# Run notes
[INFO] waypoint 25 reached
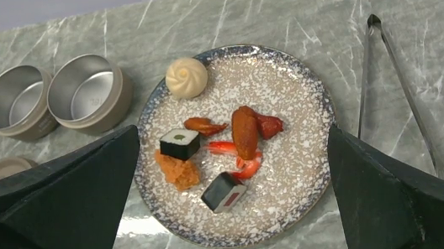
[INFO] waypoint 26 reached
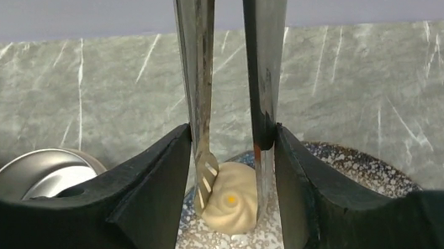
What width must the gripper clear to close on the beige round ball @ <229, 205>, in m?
0.04 meters or so.
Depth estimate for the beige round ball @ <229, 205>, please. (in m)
0.26 meters, roughly.
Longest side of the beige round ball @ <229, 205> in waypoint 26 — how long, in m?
0.06 meters.
